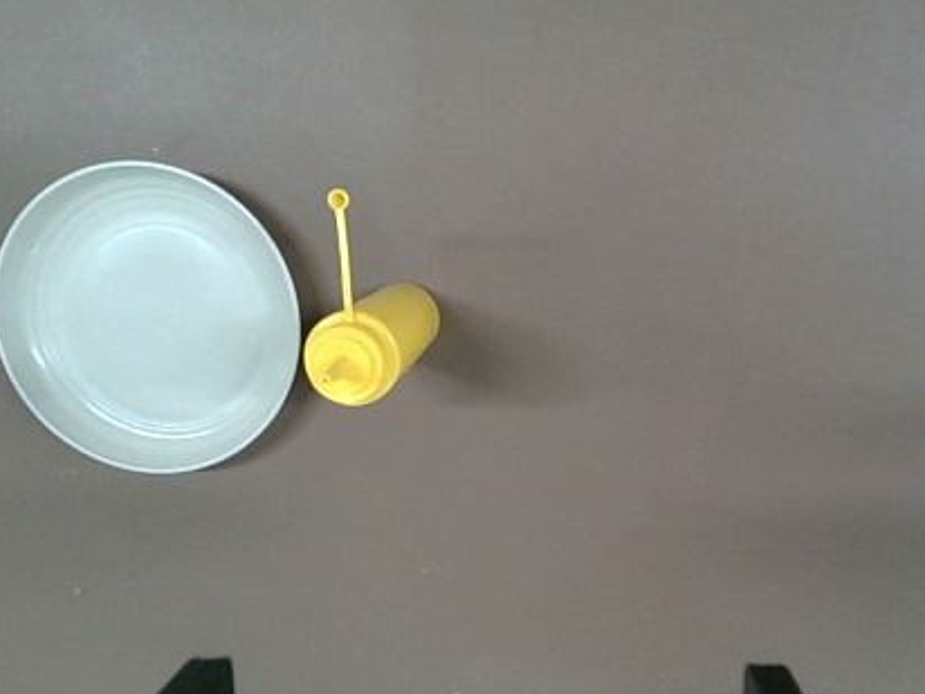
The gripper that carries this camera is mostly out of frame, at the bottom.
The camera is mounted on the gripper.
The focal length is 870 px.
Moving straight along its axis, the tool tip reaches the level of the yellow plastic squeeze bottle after 10.0 inches.
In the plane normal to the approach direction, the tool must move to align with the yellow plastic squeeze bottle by 3.1 inches left and 1.5 inches up.
